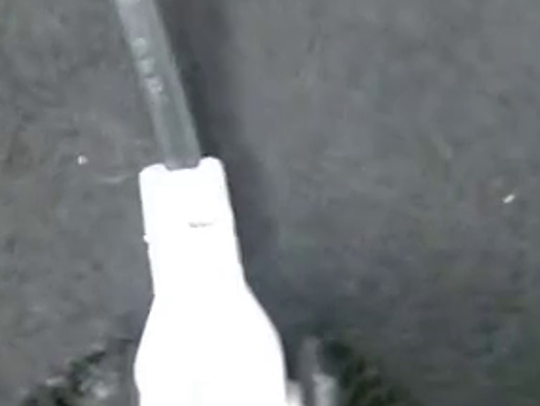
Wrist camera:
The camera is separated from pixel 152,389 by 0.11 m.
The depth of the white two-prong plug at 203,357 is 0.11 m.
The camera's distance to pixel 234,401 comes out to 0.11 m.
The distance between the lens and pixel 294,257 is 0.11 m.
The distance separating pixel 368,18 and the white two-prong plug at 203,357 is roughly 0.05 m.
Relative to the camera, pixel 199,380 sits at a depth of 0.11 m.
